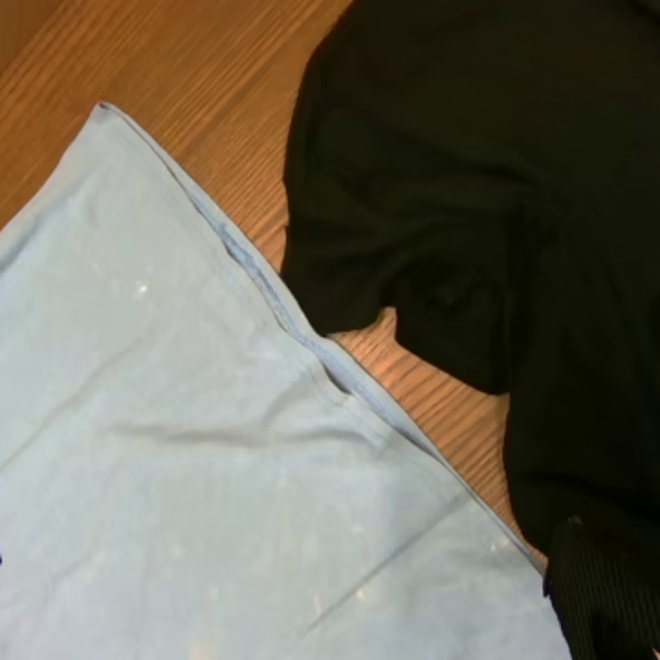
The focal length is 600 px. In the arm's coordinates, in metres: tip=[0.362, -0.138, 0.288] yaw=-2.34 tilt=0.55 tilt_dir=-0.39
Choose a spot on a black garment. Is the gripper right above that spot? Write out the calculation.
Black garment: at (576, 176)
Going straight down, the gripper lands at: (374, 417)
Gap right in the picture ≈ 0.121 m
Gap up in the picture ≈ 0.145 m
Picture right, in the arm's axes = (cos(yaw), sin(yaw)) = (cos(-2.34), sin(-2.34)) = (-0.696, -0.718)
Picture up, in the arm's axes = (-sin(yaw), cos(yaw)) = (0.718, -0.696)
Move = gap right · picture right + gap up · picture up = 0.121 · (-0.696, -0.718) + 0.145 · (0.718, -0.696) = (0.020, -0.188) m
New position = tip + move = (0.362, -0.138) + (0.020, -0.188) = (0.382, -0.326) m
Length of the move = √(0.020² + (-0.188)²) = 0.189 m
Lined up (within 0.02 m)? 0.189 ≥ 0.02, so no
